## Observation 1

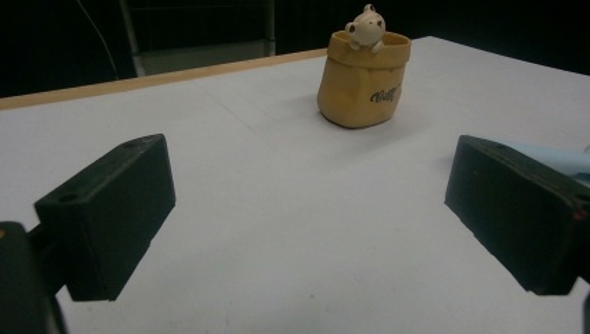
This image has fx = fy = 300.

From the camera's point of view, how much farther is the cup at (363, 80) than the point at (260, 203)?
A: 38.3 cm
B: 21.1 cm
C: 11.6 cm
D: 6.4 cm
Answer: D: 6.4 cm
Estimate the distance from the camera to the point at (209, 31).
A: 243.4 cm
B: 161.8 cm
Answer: B: 161.8 cm
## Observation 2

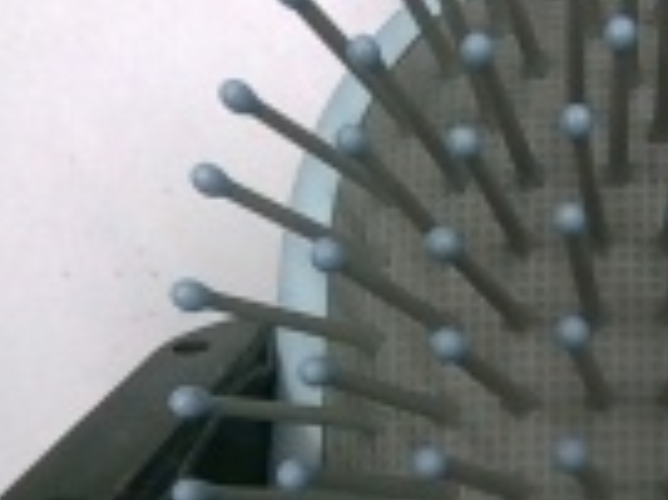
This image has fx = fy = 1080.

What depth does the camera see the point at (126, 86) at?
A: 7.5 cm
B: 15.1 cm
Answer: B: 15.1 cm
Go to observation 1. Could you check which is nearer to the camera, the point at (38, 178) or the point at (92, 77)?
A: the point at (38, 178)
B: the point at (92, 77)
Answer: A: the point at (38, 178)
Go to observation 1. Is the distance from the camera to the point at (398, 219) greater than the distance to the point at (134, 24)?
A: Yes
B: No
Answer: B: No
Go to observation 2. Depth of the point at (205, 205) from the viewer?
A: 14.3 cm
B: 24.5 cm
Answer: A: 14.3 cm
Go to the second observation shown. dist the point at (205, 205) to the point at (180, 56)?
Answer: 2.1 cm
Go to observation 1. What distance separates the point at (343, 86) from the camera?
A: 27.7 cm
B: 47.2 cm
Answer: A: 27.7 cm
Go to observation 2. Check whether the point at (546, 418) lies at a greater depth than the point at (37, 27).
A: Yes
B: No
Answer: B: No
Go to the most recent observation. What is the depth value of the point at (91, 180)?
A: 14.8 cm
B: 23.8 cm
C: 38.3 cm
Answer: A: 14.8 cm
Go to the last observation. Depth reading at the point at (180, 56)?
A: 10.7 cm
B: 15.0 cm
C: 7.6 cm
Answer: B: 15.0 cm
